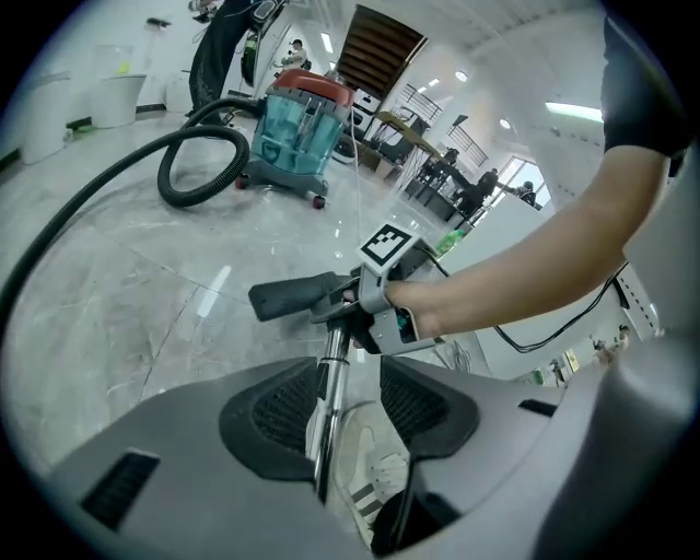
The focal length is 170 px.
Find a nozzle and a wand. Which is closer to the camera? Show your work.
Nozzle: pixel (290, 294), depth ≈ 21.8 cm
Wand: pixel (327, 406), depth ≈ 19.0 cm
Comparison: 19.0 < 21.8
Closer: wand
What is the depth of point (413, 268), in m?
0.22
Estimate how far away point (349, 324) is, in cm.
24.9
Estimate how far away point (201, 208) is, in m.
0.33
